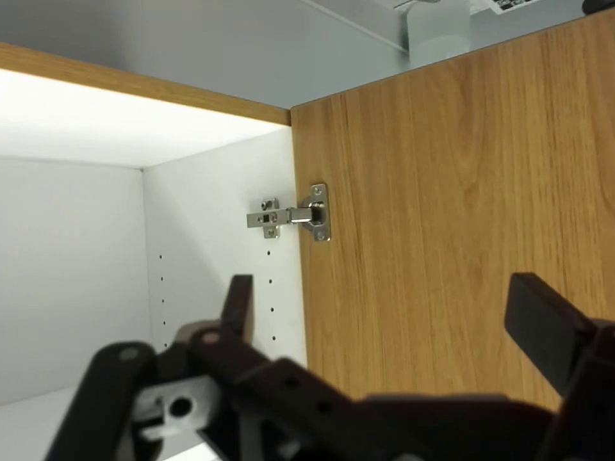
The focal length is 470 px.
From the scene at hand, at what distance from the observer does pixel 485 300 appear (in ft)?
1.165

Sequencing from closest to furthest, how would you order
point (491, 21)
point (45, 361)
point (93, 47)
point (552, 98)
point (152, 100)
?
point (552, 98) < point (152, 100) < point (45, 361) < point (93, 47) < point (491, 21)

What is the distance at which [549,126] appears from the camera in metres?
0.327

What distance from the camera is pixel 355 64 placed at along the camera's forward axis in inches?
47.84

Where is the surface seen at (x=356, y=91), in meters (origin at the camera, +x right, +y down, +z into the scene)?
(0.044, -0.127, 0.430)

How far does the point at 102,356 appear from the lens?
0.344 ft

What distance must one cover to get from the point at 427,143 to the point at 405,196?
4.7cm

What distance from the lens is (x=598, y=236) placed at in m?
0.309

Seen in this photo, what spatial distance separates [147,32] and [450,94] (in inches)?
22.94

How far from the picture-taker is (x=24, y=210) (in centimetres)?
57.6

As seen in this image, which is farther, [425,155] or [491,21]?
[491,21]

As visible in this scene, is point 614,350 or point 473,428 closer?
point 473,428

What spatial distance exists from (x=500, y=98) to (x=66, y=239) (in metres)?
0.541

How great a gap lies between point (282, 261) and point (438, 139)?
20.3 centimetres

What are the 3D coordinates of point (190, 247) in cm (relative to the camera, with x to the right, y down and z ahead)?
(-15.3, 2.2, 60.7)

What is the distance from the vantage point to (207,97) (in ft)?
1.359

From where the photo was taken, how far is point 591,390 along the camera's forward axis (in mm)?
91
